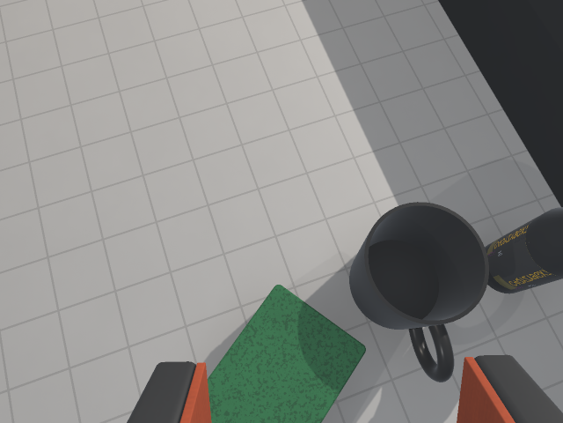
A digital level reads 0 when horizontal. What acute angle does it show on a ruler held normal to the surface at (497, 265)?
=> 0°
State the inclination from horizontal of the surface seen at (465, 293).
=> 88°
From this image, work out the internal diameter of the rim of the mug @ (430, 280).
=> 7.4 cm
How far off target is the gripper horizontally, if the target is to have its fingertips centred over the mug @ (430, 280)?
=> 10.7 cm
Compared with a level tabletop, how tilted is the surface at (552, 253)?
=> 71°
